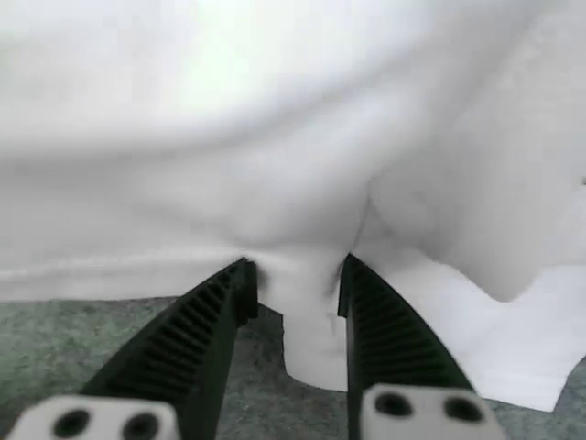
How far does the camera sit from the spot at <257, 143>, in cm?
10.8 centimetres

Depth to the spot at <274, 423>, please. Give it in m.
0.173 metres

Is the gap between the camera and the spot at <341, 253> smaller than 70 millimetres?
No

